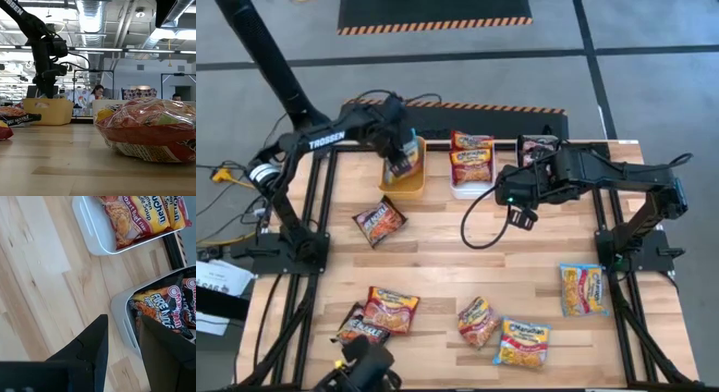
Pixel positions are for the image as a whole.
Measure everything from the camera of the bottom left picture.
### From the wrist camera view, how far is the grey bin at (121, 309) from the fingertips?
Around 24.2 cm to the grey bin at (121, 309).

